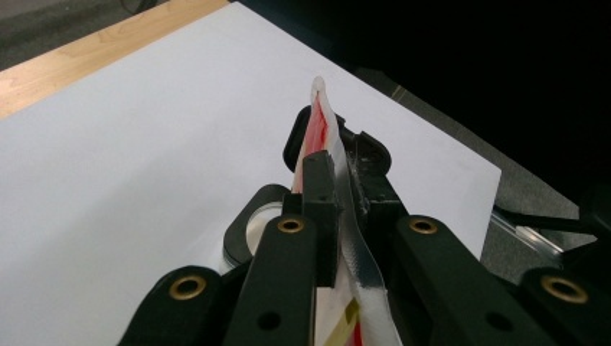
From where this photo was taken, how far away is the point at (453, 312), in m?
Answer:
Roughly 0.051 meters from the viewpoint.
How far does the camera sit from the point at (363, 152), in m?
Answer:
The depth is 0.205 meters.
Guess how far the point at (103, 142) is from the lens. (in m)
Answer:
Maybe 0.325 meters.
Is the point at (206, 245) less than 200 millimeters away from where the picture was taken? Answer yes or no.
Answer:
no
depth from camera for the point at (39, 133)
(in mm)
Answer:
Depth: 312 millimeters.
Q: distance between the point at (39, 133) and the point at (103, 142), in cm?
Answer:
5.8 centimeters
